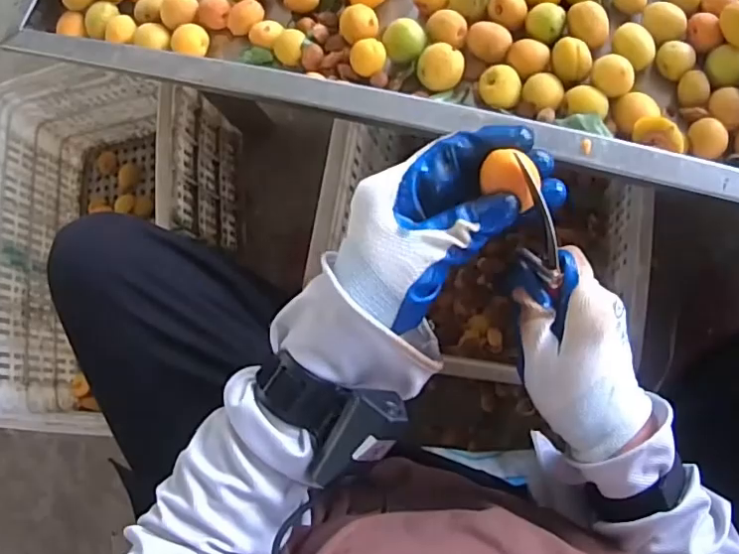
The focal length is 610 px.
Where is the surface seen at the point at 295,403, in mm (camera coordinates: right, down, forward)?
(-44, 78, 366)

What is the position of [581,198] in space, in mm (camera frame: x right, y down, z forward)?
(290, -100, 794)

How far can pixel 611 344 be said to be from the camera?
342 mm

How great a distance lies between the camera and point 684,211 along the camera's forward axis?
86.1 cm

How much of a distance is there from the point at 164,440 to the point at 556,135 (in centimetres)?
40.3

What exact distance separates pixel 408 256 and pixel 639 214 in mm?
362

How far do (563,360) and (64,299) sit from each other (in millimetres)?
386

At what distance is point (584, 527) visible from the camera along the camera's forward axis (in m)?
0.384

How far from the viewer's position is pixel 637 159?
41.5 centimetres

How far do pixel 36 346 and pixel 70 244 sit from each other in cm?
48.8

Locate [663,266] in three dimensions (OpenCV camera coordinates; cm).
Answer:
(45.6, -0.1, 87.0)

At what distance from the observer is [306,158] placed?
0.958m

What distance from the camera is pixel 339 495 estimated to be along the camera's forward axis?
1.481 ft

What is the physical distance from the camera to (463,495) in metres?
0.446

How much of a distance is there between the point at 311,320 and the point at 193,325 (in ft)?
0.508

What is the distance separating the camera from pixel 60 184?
963 millimetres

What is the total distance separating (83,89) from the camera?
2.780 ft
